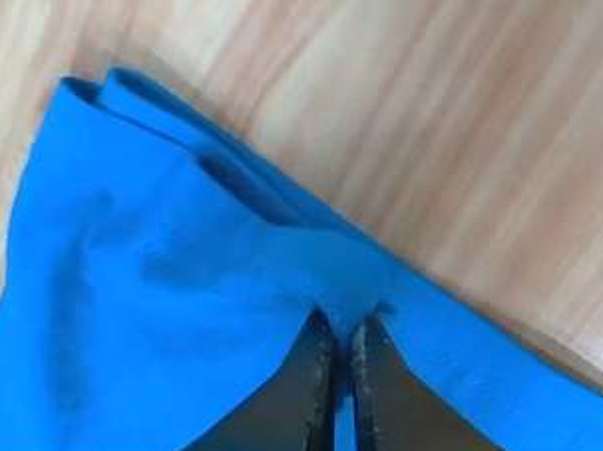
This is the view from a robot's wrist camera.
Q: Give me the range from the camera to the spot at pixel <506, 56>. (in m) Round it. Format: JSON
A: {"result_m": 0.16}
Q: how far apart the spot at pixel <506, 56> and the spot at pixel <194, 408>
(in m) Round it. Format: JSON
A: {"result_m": 0.11}
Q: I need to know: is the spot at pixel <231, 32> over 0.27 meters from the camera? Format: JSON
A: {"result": false}
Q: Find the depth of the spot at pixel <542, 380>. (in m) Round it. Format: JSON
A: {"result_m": 0.17}
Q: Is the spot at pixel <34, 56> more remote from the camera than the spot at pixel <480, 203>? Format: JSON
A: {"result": true}
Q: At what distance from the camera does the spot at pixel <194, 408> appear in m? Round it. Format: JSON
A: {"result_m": 0.20}
